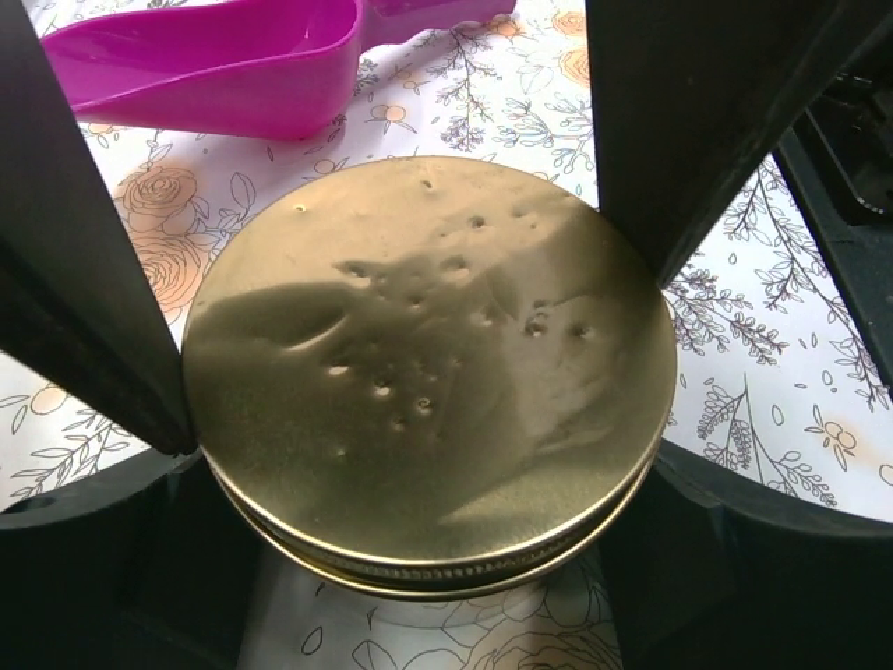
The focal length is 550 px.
Let me know the depth of the pink scoop. Answer in centimetres. -> 17
Quick one: depth of the round gold lid at pixel (x=429, y=348) in centimetres? -> 9
What's the round gold lid at pixel (x=429, y=348)'s width in centimetres? -> 8
What distance is there between the pink scoop at pixel (x=249, y=69) and the round gold lid at pixel (x=429, y=348) in centimetres? -> 13
